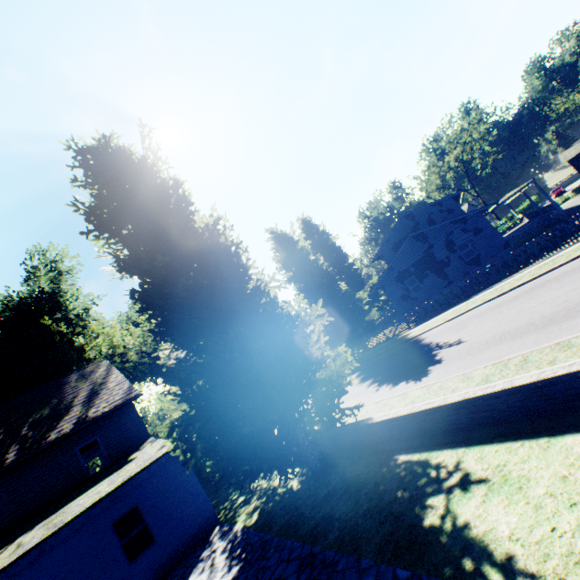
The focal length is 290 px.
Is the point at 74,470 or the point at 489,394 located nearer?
the point at 489,394

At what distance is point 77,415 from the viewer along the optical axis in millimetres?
15724

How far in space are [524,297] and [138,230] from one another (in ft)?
53.9

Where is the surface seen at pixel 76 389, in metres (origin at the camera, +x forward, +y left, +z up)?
(18.18, 13.27, -6.19)

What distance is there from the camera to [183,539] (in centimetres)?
1102

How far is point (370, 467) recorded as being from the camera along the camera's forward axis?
8.09 metres

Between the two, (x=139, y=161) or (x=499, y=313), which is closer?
(x=139, y=161)

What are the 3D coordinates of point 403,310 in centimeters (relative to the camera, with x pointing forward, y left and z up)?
(2788, -1073, -197)

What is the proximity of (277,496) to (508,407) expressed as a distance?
321 inches

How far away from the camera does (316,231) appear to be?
192 ft

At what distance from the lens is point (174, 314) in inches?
356

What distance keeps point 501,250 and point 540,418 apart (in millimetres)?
22632

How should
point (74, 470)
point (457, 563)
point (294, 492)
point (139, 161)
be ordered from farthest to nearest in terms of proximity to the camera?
point (74, 470) > point (139, 161) > point (294, 492) > point (457, 563)

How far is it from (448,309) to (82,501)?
2285 centimetres

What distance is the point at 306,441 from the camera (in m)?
10.2

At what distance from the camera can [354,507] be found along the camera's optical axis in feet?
22.5

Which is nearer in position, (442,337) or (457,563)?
(457,563)

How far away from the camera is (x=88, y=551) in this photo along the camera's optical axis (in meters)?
9.75

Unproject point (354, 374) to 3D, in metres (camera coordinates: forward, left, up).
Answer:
(21.92, -4.82, -6.34)

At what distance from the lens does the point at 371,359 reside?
2358 centimetres

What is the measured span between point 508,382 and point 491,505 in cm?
231

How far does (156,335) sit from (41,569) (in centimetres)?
802

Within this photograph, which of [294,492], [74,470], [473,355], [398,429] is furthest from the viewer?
[74,470]
